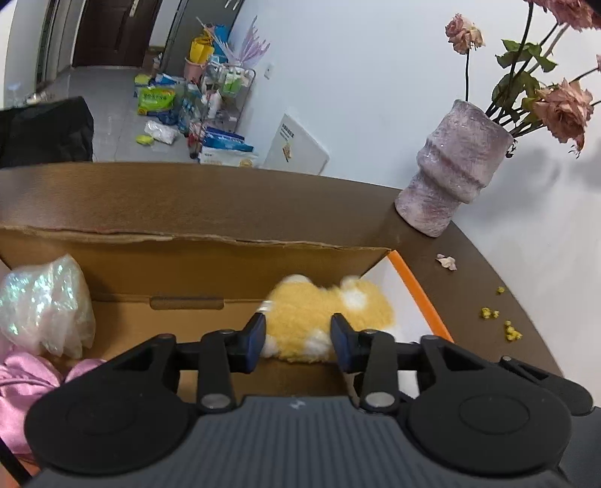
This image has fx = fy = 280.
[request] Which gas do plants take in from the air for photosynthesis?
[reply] Carbon dioxide
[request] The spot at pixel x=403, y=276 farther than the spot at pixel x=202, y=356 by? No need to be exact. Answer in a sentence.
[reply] Seen from the camera, the spot at pixel x=403, y=276 lies further off than the spot at pixel x=202, y=356 by about 141 millimetres.
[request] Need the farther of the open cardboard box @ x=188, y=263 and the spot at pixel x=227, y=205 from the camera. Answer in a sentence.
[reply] Depth comparison of the open cardboard box @ x=188, y=263 and the spot at pixel x=227, y=205: the farther is the spot at pixel x=227, y=205.
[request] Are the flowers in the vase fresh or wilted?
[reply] They look wilted and dried out.
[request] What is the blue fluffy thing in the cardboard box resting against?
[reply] The fluffy thing is yellow and white, not blue, and it rests against the side of the box.
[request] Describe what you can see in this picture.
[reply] Past a black gripper there is an open cardboard box holding a fluffy yellow and white item and some pink fabric, next to a brown table with a vase of flowers, with household goods piled on the floor behind.
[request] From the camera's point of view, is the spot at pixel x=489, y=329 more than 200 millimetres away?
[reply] Yes
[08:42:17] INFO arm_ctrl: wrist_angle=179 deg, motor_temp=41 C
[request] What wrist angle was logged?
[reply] 179 degrees
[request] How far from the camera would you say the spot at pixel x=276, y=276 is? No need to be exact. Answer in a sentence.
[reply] Looking through the camera, the spot at pixel x=276, y=276 is about 213 millimetres away.
